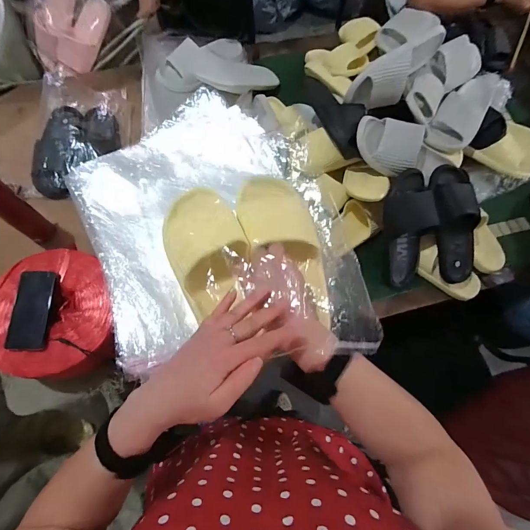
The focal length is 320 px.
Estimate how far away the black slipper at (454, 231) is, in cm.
78.3
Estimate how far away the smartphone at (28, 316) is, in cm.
64.6
